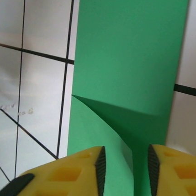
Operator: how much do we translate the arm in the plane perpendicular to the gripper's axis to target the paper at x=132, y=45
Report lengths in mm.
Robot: 4 right, 45 up
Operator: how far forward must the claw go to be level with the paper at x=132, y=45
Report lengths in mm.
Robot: 50
